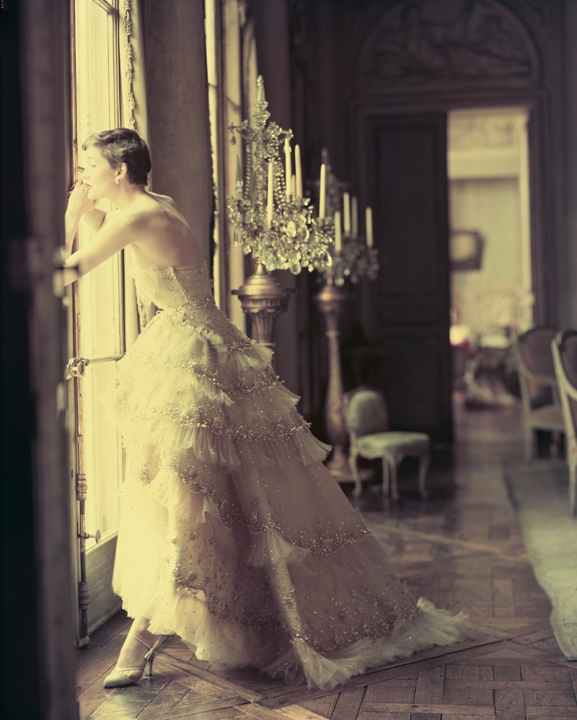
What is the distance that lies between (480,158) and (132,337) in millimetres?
10786

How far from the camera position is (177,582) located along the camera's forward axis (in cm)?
263

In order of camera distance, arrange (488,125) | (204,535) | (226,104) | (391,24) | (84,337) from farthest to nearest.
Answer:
1. (488,125)
2. (391,24)
3. (226,104)
4. (84,337)
5. (204,535)

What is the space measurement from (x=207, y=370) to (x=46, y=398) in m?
1.00

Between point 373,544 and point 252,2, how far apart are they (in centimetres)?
374

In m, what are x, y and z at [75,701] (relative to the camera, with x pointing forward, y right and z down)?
(1.84, -0.43, 0.69)

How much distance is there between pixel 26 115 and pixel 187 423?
3.76 ft

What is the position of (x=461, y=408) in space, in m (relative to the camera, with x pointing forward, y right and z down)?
(10.55, 2.01, 0.56)

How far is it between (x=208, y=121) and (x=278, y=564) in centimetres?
194

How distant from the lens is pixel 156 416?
106 inches

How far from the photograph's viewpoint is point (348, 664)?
2771 millimetres

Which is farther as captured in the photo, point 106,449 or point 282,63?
point 282,63

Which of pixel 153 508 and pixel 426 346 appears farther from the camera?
pixel 426 346

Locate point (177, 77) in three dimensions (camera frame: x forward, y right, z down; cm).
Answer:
(359, -44, -111)

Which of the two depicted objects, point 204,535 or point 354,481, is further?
point 354,481

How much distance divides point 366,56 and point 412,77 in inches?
16.4

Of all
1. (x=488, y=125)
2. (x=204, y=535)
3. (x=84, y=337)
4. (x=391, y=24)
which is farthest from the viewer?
(x=488, y=125)

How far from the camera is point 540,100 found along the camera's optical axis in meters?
7.42

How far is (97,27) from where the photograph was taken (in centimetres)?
342

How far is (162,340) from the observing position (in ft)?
9.10

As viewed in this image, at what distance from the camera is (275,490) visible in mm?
2850

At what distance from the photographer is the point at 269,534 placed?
275cm

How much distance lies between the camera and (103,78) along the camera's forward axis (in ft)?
11.5
